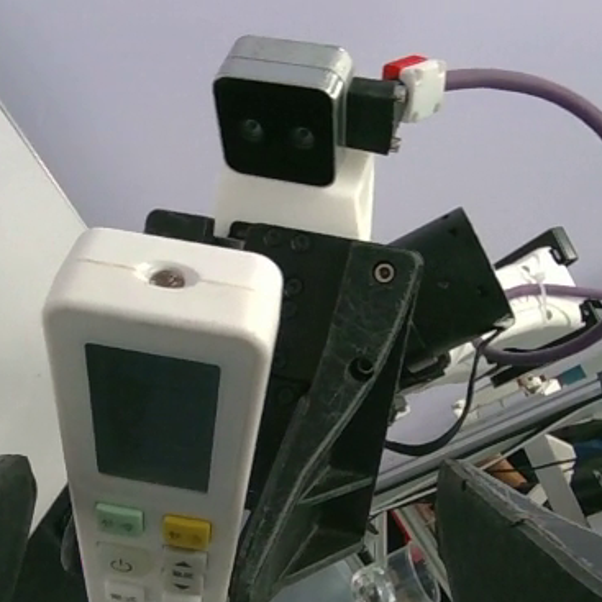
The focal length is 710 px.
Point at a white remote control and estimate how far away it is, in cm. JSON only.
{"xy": [161, 307], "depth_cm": 10.3}
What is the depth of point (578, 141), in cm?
72.8
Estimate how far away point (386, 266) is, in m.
0.223
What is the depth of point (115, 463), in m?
0.132
